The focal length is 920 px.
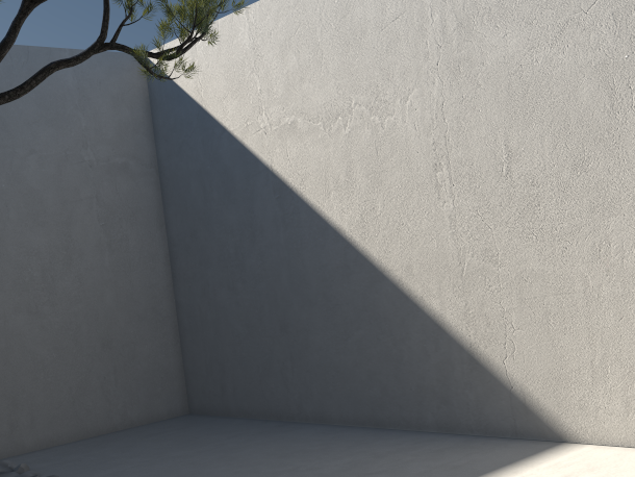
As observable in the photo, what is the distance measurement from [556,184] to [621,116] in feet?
1.51

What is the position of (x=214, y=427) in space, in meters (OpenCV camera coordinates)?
(-0.70, 1.29, 6.24)

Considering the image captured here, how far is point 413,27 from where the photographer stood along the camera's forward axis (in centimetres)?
512

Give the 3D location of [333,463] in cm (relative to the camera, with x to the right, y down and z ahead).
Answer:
(8, 116, 469)

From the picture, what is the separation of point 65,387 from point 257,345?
138 centimetres

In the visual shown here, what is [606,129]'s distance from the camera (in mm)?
4313

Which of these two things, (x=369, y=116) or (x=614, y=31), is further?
(x=369, y=116)

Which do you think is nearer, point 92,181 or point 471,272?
point 471,272

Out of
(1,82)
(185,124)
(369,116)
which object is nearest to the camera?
(369,116)

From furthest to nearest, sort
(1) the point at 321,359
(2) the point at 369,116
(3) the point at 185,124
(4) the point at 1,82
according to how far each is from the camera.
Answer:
1. (3) the point at 185,124
2. (4) the point at 1,82
3. (1) the point at 321,359
4. (2) the point at 369,116

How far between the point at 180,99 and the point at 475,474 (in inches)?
148

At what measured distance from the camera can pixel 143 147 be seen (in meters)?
6.97

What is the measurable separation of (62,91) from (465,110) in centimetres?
309

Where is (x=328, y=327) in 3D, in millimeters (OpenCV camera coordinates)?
(69, 562, 5784)

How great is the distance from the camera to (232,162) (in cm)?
637

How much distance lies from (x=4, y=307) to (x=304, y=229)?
2081mm

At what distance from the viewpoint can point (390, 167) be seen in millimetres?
5308

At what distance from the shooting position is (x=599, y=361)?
4406mm

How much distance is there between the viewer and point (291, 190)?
594 centimetres

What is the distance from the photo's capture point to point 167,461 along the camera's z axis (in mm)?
5251

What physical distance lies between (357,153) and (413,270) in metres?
0.79

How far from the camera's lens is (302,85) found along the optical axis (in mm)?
5802

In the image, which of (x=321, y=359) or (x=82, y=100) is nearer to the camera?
(x=321, y=359)
